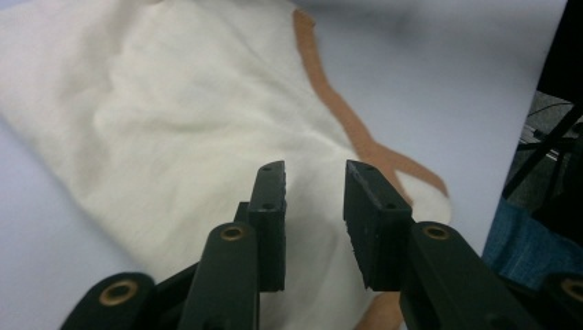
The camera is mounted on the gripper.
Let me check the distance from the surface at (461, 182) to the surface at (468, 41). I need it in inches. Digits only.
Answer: 5.0
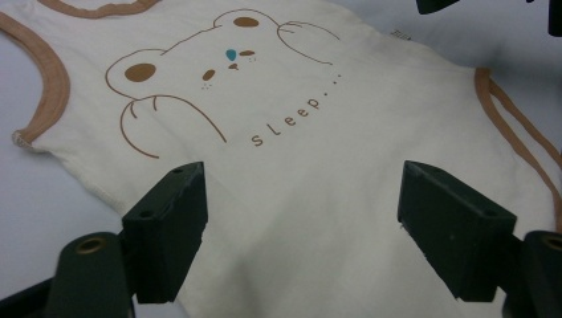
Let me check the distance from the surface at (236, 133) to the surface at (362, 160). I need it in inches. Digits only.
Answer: 3.3
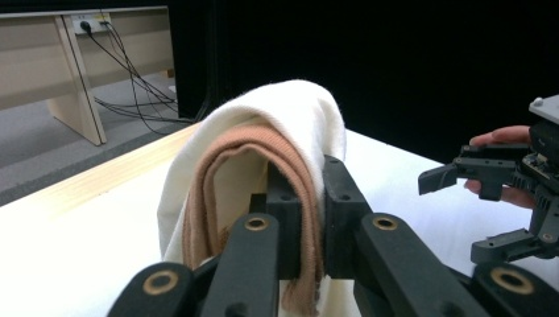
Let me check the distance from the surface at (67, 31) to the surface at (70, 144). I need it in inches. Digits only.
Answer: 24.8
